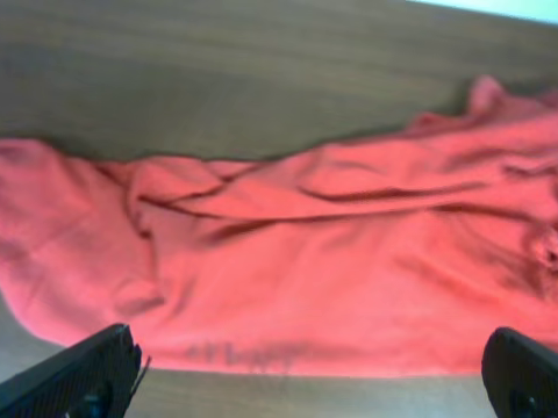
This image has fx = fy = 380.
Relative to the TCP, is the red cloth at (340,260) off to the right? Answer yes or no.
Answer: yes
What's the approach distance from the fingertips to the red cloth? Answer in millimeters.
Answer: about 253 mm
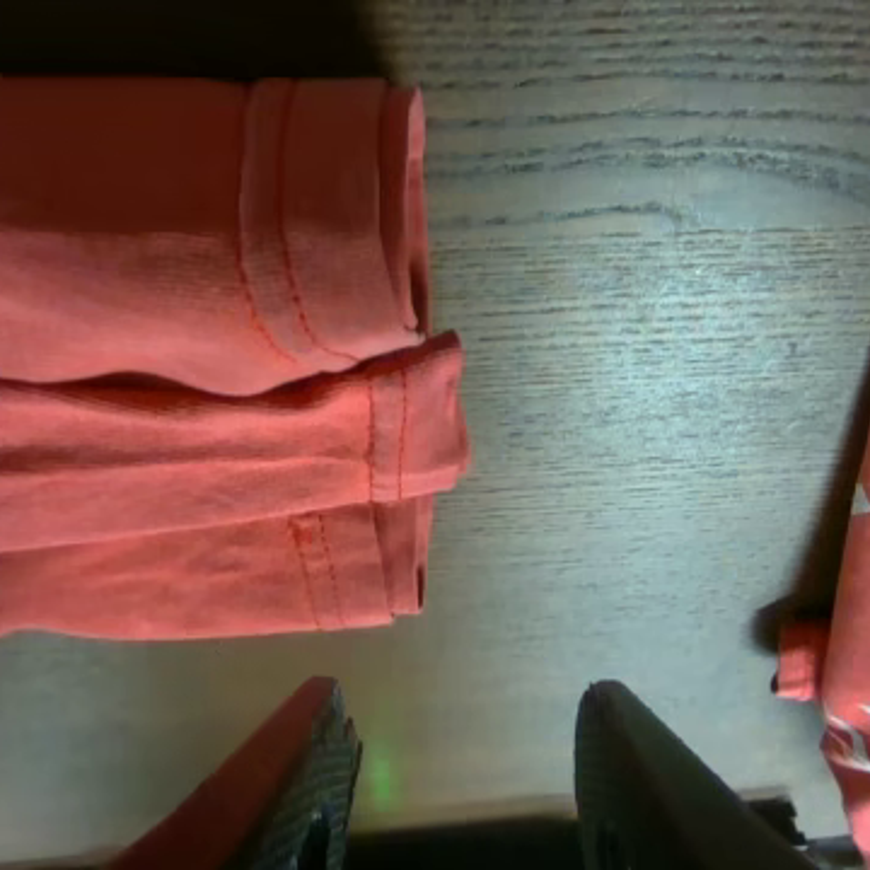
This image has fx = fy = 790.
Relative to the TCP, is the red cloth at (76,414) off to the right? Answer yes or no.
Answer: no
What's the approach distance from the fingertips to the red cloth at (76,414)? Answer in millimeters.
Answer: about 52 mm
